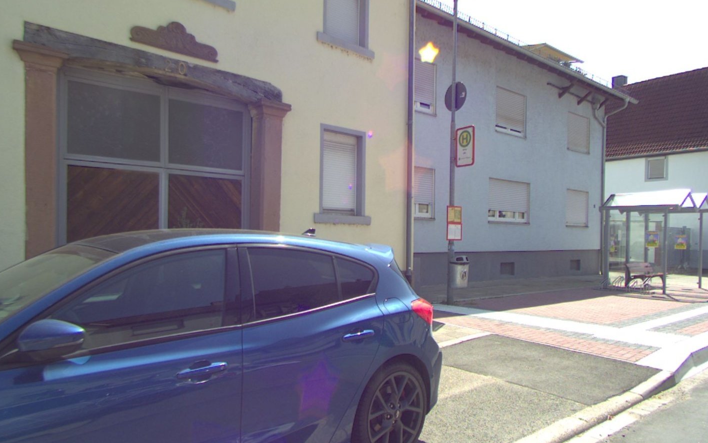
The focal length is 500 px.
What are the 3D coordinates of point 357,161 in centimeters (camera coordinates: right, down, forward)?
(4, -108, 932)

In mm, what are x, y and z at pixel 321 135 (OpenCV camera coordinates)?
(-575, -1421, 8559)

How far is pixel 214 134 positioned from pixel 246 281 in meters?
5.42

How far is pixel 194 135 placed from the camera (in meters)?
7.28

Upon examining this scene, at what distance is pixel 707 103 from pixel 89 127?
30242mm

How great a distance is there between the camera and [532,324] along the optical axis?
25.6 feet

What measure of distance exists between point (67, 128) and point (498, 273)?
41.8ft

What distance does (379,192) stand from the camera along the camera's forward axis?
9.52 meters

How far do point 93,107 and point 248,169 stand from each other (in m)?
2.38

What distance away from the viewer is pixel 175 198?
23.2 ft

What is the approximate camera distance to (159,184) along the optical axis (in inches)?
273

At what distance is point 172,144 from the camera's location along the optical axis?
710cm

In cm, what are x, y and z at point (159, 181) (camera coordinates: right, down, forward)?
(-280, -55, 697)

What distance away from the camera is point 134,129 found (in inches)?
265

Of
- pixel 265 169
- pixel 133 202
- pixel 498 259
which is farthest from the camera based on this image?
pixel 498 259

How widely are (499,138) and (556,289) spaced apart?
4.74 meters

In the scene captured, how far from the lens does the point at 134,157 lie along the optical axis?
6.70 metres

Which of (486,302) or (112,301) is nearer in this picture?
(112,301)

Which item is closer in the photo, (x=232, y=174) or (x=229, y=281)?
(x=229, y=281)

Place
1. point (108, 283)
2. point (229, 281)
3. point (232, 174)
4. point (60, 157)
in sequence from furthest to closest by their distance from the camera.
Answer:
point (232, 174), point (60, 157), point (229, 281), point (108, 283)

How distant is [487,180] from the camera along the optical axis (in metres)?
15.2

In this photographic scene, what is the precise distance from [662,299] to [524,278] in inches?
190

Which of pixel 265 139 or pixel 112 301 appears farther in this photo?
pixel 265 139
